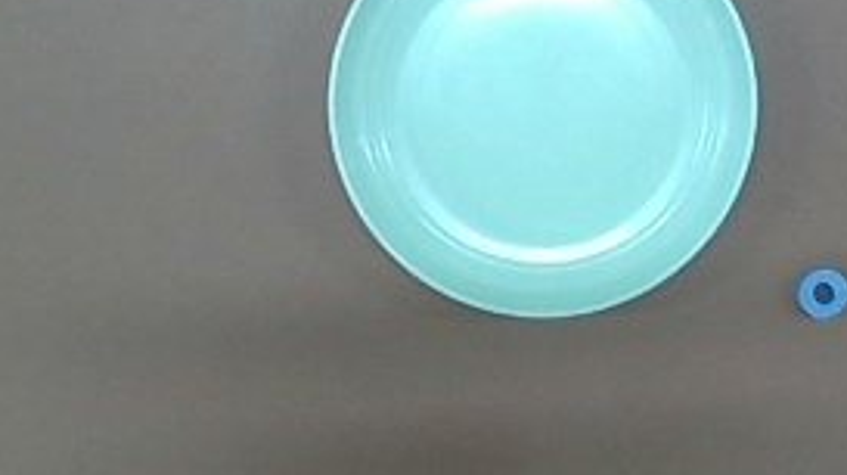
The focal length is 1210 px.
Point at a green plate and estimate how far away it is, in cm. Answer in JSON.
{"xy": [547, 107], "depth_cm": 57.4}
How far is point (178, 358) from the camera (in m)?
0.59
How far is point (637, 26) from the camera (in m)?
0.57
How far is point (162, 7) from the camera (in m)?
0.57
